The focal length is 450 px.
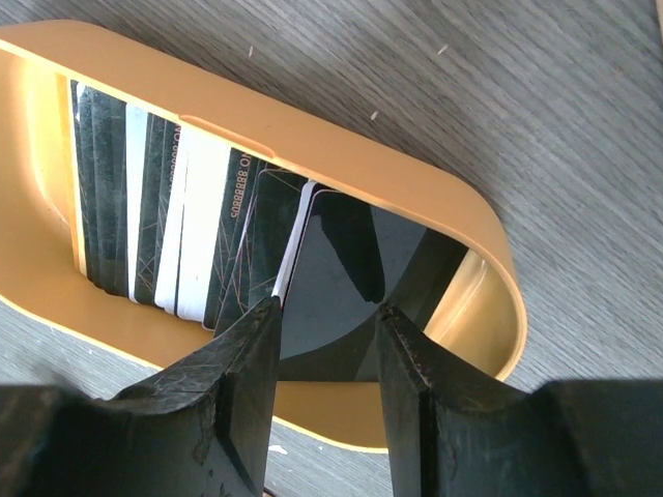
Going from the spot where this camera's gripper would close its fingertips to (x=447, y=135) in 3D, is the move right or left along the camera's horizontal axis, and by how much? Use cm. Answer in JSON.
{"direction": "right", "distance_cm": 3.7}

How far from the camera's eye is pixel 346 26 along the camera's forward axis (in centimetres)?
12.9

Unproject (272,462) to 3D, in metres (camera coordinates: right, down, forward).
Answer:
(-0.034, 0.126, 0.261)

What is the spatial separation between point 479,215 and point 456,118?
0.110 feet

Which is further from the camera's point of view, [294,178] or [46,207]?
[46,207]

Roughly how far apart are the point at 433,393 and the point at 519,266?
0.101 meters

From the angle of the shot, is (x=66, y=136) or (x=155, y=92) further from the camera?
(x=66, y=136)

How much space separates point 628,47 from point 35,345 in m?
0.301

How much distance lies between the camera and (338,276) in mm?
148

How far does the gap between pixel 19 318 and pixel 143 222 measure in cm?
14.4

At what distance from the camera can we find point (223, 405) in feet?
0.240

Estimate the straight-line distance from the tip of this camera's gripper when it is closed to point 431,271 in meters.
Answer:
0.036

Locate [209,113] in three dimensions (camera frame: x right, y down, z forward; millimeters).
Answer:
(-31, -34, 114)

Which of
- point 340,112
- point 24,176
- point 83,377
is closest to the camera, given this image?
point 340,112

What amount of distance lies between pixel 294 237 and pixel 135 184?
0.186ft

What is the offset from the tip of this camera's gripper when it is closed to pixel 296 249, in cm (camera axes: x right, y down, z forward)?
(-1.0, -2.0, -0.6)

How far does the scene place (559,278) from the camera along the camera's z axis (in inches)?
6.11

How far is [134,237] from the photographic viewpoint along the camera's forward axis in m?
0.161

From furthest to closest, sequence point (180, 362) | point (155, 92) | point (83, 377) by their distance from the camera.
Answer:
point (83, 377), point (155, 92), point (180, 362)

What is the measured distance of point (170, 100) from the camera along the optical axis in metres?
0.112

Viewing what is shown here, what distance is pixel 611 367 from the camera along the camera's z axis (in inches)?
6.71

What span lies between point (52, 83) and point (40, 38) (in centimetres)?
4.1

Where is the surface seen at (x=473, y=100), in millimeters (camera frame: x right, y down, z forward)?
(42, -43, 131)

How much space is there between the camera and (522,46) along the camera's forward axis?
0.121 metres

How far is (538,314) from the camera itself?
6.51 inches

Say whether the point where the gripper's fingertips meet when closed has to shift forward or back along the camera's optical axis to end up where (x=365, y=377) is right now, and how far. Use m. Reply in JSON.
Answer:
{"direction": "forward", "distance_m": 0.029}

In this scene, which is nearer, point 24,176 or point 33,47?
point 33,47
